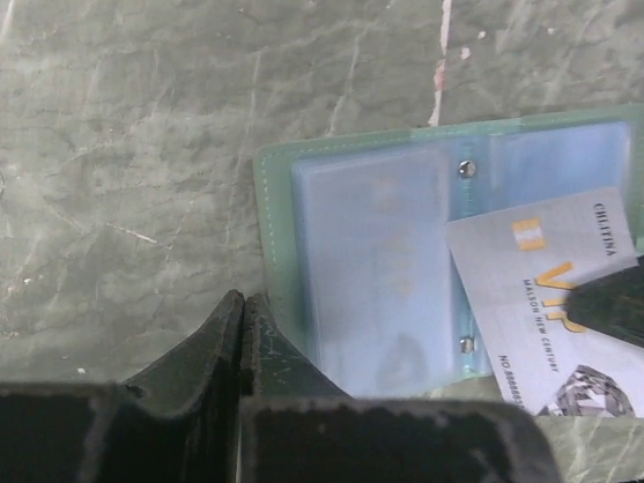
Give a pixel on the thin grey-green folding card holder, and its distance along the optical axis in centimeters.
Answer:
(379, 253), 17.7 centimeters

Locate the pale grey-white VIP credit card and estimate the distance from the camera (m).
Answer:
(552, 298), 0.181 m

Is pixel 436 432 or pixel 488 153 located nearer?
pixel 436 432

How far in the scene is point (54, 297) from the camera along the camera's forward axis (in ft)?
0.507

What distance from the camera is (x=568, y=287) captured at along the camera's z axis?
0.177m

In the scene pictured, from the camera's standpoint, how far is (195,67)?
0.153m

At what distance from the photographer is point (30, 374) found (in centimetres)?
15.8

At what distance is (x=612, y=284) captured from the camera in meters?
0.166

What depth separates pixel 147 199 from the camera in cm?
15.7

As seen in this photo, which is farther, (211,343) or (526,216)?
(526,216)

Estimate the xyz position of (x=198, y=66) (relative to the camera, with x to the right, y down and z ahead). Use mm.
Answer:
(-39, -55, 154)

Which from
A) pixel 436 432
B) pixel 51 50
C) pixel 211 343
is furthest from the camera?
pixel 51 50

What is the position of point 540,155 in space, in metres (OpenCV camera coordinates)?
(0.080, -0.032, 0.194)

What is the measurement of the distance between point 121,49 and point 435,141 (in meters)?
0.109

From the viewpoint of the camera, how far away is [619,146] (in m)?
0.208

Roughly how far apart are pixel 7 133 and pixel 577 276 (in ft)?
0.611

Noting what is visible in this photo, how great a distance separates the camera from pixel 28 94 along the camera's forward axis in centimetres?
13.9

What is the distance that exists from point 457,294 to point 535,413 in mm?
56

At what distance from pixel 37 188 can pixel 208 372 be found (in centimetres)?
10.0
